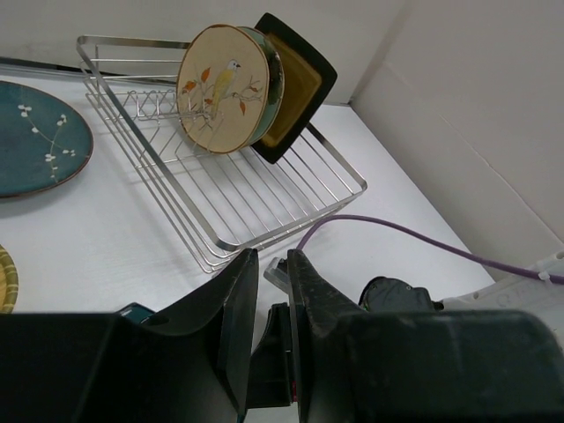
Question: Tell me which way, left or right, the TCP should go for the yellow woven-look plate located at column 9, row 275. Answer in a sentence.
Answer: The lateral correction needed for the yellow woven-look plate located at column 9, row 275 is to the left.

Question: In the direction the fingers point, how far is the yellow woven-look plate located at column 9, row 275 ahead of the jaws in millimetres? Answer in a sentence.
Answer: Looking down the gripper's axis, the fingertips are behind the yellow woven-look plate located at column 9, row 275 by 87 millimeters.

